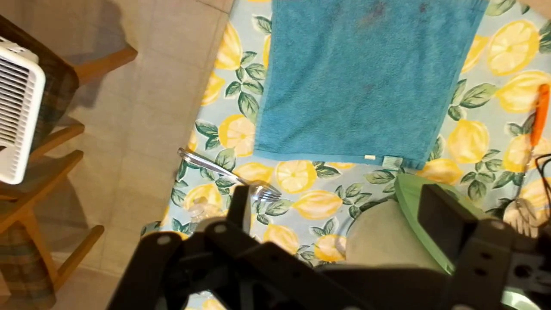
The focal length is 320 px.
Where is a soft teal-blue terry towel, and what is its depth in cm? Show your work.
Pixel: (368, 55)
Opposite edges: (267, 72), (454, 84)
Apparent size = √((454 - 267)² + (84 - 72)²) = 187 px
Physical size ≈ 29.6 cm
Depth = focal length · physical size / apparent size = 320 · 29.6 / 187 = 50.7 cm
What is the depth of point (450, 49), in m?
0.476
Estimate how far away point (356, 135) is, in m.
0.541
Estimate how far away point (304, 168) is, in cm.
57.5
